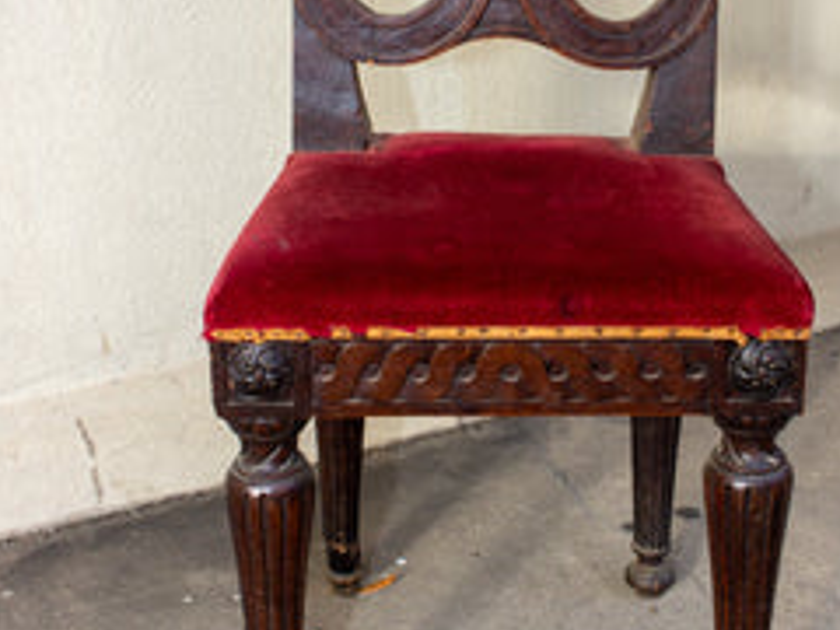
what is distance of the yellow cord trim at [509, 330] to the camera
177.7 centimeters

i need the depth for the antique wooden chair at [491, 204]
188.4 centimeters

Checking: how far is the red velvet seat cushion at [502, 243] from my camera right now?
181.0 centimeters

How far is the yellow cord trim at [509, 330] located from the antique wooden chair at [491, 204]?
14.6 centimeters

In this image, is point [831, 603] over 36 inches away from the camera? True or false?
true

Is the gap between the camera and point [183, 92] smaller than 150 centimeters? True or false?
false

